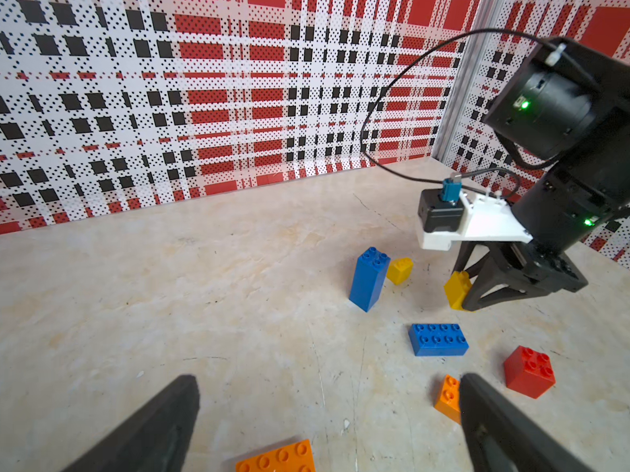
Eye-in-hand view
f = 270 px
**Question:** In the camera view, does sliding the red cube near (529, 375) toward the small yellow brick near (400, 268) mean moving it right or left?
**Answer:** Left

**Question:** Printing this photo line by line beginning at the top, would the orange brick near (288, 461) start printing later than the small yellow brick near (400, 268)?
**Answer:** Yes

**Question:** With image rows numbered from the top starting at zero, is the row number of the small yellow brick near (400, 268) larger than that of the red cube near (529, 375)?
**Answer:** No

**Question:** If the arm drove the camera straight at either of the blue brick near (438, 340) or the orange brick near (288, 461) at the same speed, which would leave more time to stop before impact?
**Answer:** The blue brick

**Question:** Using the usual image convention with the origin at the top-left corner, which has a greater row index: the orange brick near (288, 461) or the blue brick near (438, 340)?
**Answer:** The orange brick

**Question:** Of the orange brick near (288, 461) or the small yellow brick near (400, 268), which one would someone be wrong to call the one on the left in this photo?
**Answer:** The small yellow brick

